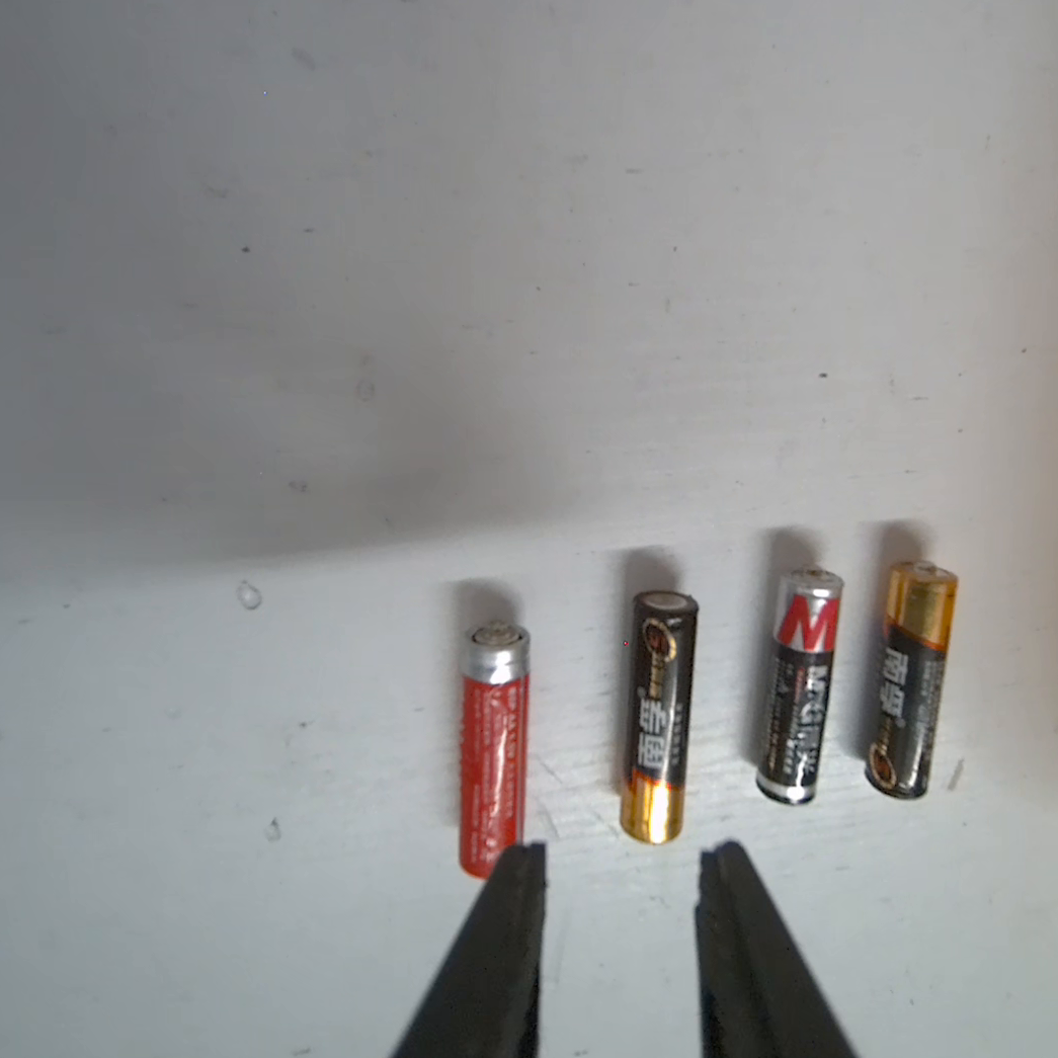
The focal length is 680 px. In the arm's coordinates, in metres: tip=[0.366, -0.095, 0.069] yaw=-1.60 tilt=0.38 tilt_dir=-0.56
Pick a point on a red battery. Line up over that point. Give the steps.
Red battery: pixel (494, 742)
Spot straight below the gripper: (578, 693)
Gap right in the image ~ -0.019 m
Gap up in the image ~ -0.004 m
Image right, in the arm's axes = (cos(yaw), sin(yaw)) = (cos(-1.60), sin(-1.60)) = (-0.029, -1.000)
Image up, in the arm's axes = (-sin(yaw), cos(yaw)) = (1.000, -0.029)
Move = gap right * image right + gap up * image up = -0.019 * (-0.029, -1.000) + (-0.004) * (1.000, -0.029) = (-0.003, 0.019) m
New position = tip + move = (0.366, -0.095) + (-0.003, 0.019) = (0.363, -0.076) m
Length of the move = sqrt((-0.003)**2 + 0.019**2) = 0.019 m
Lined up to begin with (within 0.02 m)? 0.019 < 0.02, so yes
